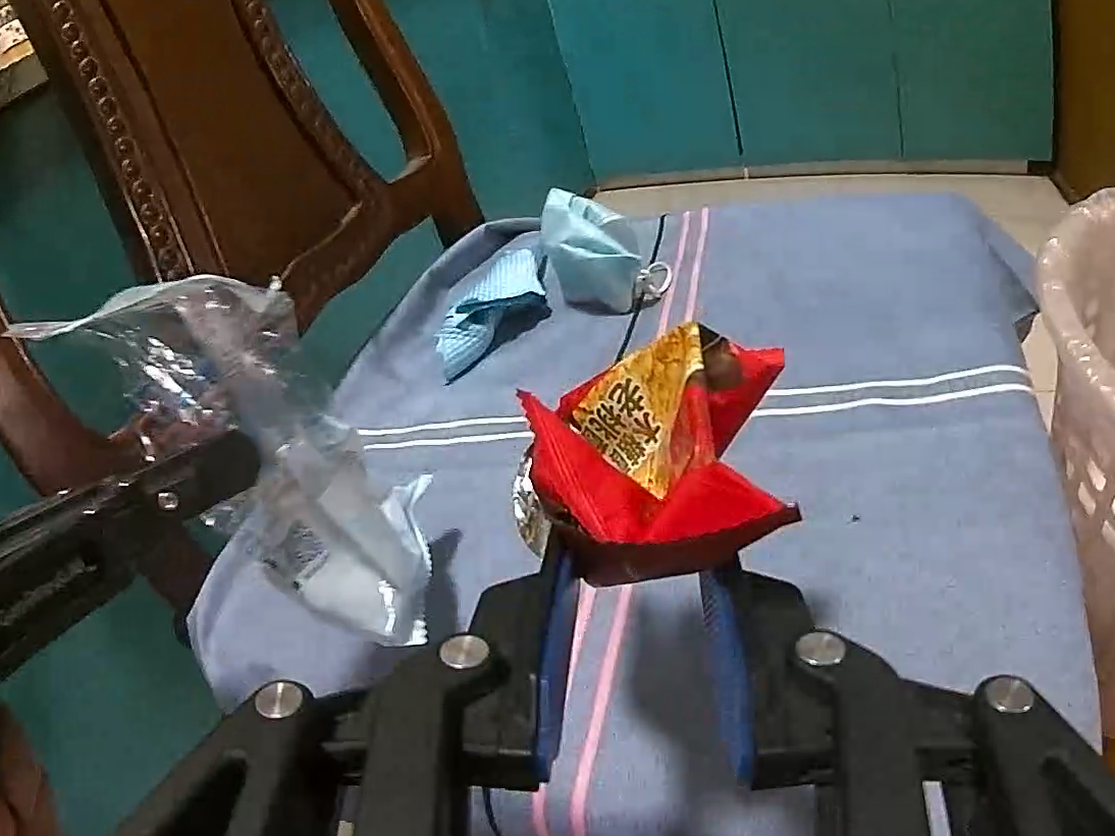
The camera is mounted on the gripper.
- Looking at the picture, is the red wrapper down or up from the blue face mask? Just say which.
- down
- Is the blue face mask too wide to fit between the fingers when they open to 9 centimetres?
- no
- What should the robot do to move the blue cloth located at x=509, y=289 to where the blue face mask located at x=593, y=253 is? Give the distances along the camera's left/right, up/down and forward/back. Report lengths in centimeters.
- right: 5.5 centimetres, then up: 1.9 centimetres, then back: 1.9 centimetres
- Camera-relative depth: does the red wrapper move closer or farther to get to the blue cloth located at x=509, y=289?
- farther
